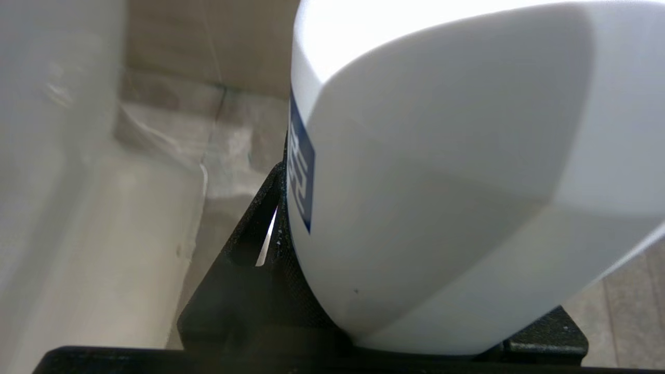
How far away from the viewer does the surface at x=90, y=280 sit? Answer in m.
0.414
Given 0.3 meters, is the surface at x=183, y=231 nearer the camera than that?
no
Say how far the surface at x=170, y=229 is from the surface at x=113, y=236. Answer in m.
0.070
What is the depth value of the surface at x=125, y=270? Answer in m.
0.426
